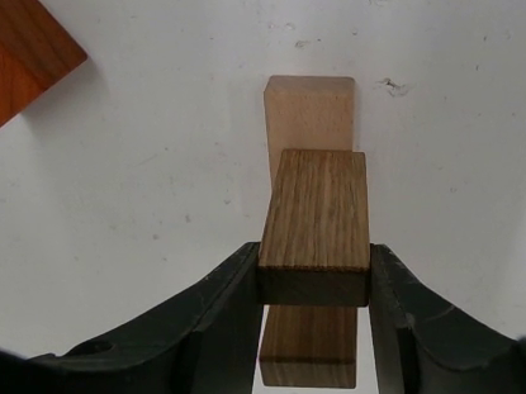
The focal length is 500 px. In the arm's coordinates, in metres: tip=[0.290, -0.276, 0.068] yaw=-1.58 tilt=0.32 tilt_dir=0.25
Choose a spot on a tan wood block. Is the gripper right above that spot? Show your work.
Tan wood block: at (320, 221)
Going straight down, the gripper lands at: (313, 253)
Error right in the image ≈ 0.002 m
Error up in the image ≈ 0.011 m
Image right, in the arm's axes = (cos(yaw), sin(yaw)) = (cos(-1.58), sin(-1.58)) = (-0.009, -1.000)
Image up, in the arm's axes = (-sin(yaw), cos(yaw)) = (1.000, -0.009)
Move = error right * image right + error up * image up = 0.002 * (-0.009, -1.000) + 0.011 * (1.000, -0.009) = (0.011, -0.002) m
New position = tip + move = (0.290, -0.276) + (0.011, -0.002) = (0.301, -0.278) m
Length of the move = sqrt(0.011^2 + (-0.002)^2) = 0.011 m
Lined up (within 0.02 m)? 0.011 < 0.02, so yes
